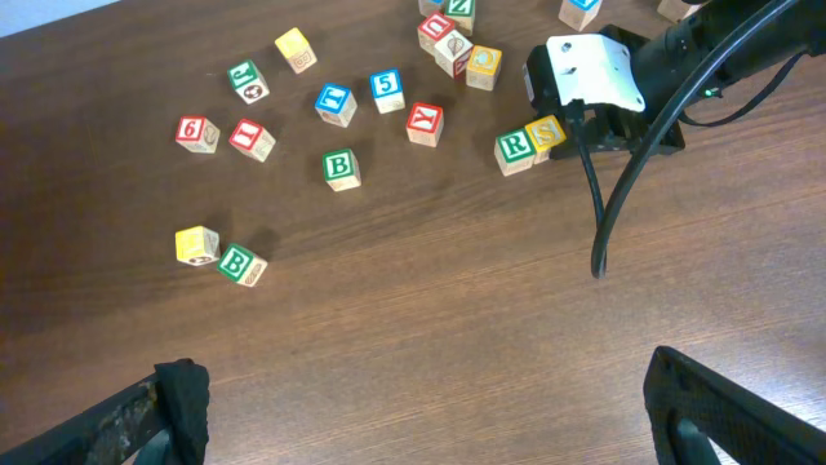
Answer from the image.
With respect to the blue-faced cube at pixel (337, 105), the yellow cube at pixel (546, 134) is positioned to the right in the frame.
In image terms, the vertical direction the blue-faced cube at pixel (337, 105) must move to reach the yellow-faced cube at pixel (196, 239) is down.
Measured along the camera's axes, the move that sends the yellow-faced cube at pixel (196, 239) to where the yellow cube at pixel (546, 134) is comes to 34.4 centimetres to the right, 10.0 centimetres up and 1.8 centimetres back.
